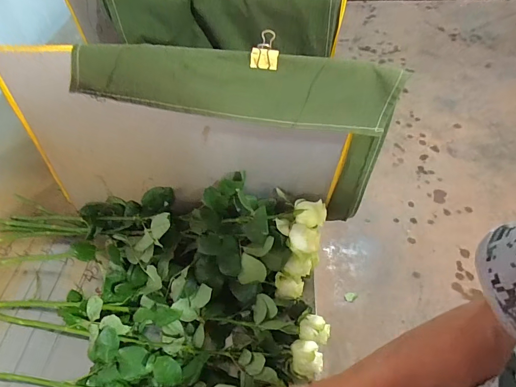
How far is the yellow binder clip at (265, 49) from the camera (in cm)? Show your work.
Opposite edges: (266, 29), (266, 70)
True span ≈ 5.1 cm
Apparent span = 70 - 29 = 41 px
Focal length ≈ 350 px
Depth = focal length × true span / apparent span = 350 × 5.1 / 41 = 43.5 cm
